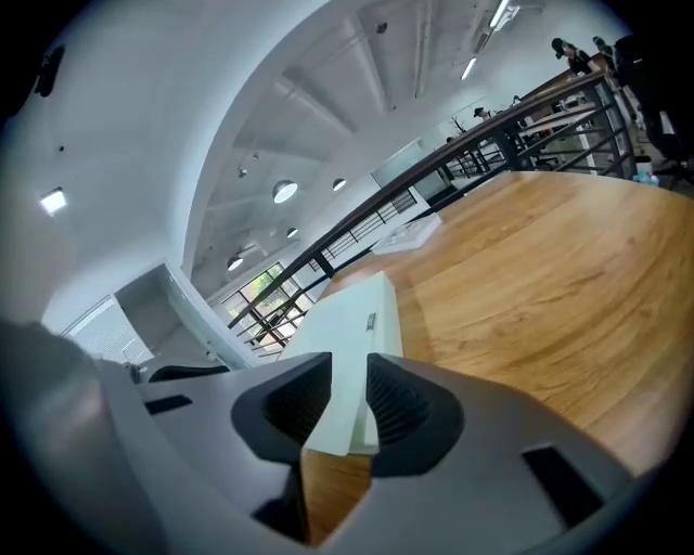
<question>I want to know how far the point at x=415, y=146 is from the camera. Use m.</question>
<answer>4.79 meters.</answer>
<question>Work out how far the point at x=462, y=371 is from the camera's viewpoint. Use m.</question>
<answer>0.14 meters.</answer>
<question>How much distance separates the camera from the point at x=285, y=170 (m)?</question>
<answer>4.25 meters.</answer>
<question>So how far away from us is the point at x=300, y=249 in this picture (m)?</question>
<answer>7.68 meters.</answer>
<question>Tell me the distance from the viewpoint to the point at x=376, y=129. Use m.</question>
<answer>4.55 meters.</answer>
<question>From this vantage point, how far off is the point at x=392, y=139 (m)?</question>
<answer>4.67 meters.</answer>
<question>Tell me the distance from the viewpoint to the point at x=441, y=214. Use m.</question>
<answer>0.60 meters.</answer>
